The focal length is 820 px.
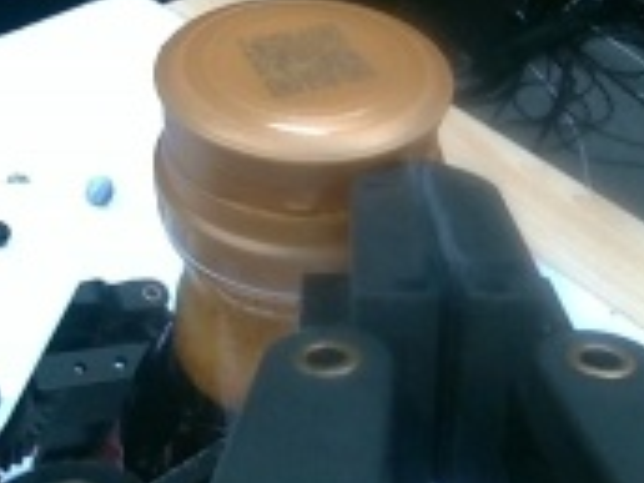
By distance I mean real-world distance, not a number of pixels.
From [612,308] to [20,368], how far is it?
0.35 m

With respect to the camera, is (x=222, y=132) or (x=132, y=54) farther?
(x=132, y=54)

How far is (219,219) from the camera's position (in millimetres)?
100

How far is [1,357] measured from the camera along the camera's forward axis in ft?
0.42

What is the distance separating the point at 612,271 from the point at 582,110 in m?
1.35

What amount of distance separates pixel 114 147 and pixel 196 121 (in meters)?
0.38

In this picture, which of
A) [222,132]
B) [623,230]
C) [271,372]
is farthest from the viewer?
[623,230]

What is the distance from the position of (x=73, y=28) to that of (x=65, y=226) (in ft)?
1.43

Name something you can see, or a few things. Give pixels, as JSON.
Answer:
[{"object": "cap", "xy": [301, 84]}]

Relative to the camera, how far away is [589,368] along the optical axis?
6.9cm

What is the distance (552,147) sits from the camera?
5.274 ft

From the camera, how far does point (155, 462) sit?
17.1 cm

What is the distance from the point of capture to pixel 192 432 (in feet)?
0.58

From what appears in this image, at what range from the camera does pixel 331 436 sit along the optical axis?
0.203 ft

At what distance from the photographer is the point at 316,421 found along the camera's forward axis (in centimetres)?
6.4

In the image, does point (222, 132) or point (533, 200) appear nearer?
point (222, 132)

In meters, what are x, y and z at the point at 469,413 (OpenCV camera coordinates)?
(0.014, 0.017, 0.080)

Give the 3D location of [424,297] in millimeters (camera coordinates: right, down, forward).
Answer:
(10, 5, 78)
